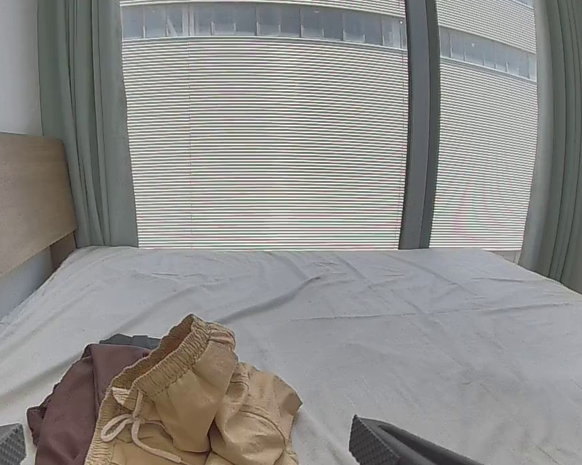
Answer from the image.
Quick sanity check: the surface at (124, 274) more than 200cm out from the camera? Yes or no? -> No
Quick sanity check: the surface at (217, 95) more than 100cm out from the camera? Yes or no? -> Yes
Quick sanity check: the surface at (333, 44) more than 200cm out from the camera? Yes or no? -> No
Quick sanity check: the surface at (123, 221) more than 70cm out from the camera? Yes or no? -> Yes
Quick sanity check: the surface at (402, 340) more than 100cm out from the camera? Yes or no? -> No
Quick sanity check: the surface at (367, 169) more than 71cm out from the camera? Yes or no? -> Yes
